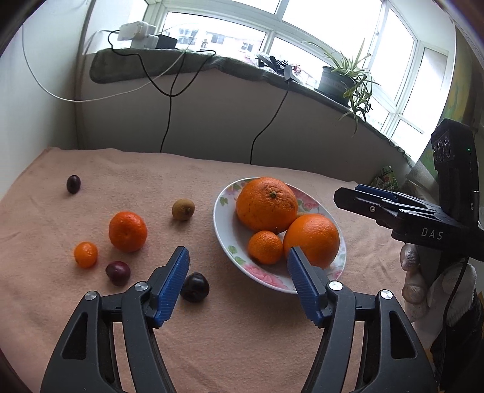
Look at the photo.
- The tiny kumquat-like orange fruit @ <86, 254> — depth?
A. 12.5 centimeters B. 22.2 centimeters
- A
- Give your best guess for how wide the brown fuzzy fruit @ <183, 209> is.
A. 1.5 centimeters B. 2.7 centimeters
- B
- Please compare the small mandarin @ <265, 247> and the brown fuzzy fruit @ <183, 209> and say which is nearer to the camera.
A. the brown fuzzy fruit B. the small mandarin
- B
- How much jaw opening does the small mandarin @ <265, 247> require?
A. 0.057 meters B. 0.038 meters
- B
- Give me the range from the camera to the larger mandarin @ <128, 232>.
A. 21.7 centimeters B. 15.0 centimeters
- B
